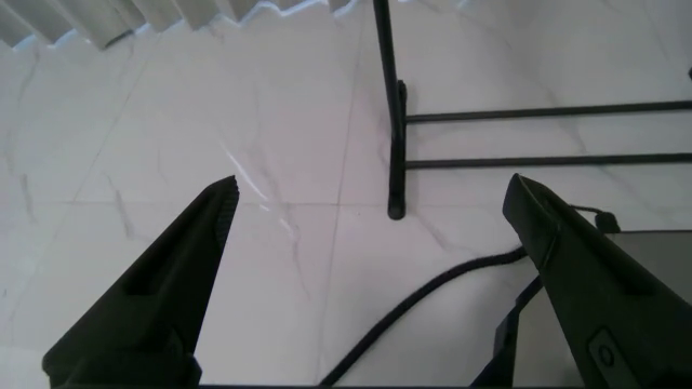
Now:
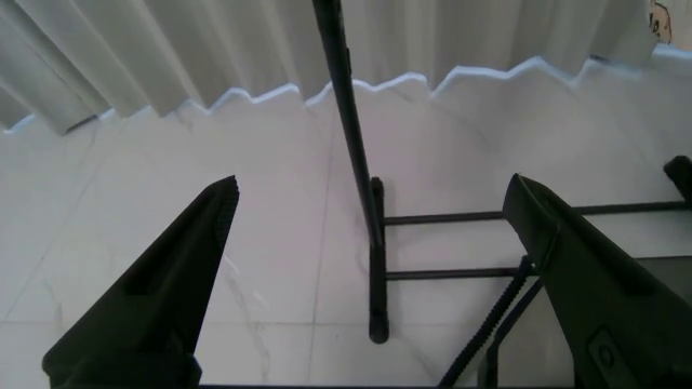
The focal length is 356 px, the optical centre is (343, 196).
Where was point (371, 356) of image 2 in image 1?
[389, 230]
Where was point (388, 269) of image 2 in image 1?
[408, 159]
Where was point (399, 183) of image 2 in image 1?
[423, 85]
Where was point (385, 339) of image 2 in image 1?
[402, 217]
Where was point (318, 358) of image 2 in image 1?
[342, 231]
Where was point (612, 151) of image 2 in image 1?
[639, 54]
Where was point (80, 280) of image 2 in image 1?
[132, 170]
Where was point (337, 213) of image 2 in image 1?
[362, 114]
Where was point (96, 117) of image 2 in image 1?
[132, 31]
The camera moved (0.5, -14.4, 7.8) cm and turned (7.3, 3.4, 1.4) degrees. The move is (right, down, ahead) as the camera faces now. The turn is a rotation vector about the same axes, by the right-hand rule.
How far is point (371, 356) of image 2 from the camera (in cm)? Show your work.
Match in image 1: (389, 230)
Lens distortion: small
Without the rotation = (389, 230) rotated by (-7.3, -3.4, -1.4) degrees = (370, 275)
Disparity in y = 275 − 356 = -81 px
Pixels from centre = 275 − 196 = 79 px
Depth = (focal length × move down − pixels from centre × move ahead) ÷ disparity = (356 × (-14.4) − 79 × 7.8) ÷ (-81) = (-5126.4 − 616.2) ÷ (-81) = -5742.6 ÷ (-81) = 70.9 cm
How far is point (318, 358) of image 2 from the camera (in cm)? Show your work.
Match in image 1: (342, 231)
Lens distortion: small
Without the rotation = (342, 231) rotated by (-7.3, -3.4, -1.4) degrees = (322, 278)
Disparity in y = 278 − 358 = -80 px
Pixels from centre = 278 − 196 = 82 px
Depth = (focal length × move down − pixels from centre × move ahead) ÷ disparity = (356 × (-14.4) − 82 × 7.8) ÷ (-80) = (-5126.4 − 639.6) ÷ (-80) = -5766 ÷ (-80) = 72.1 cm
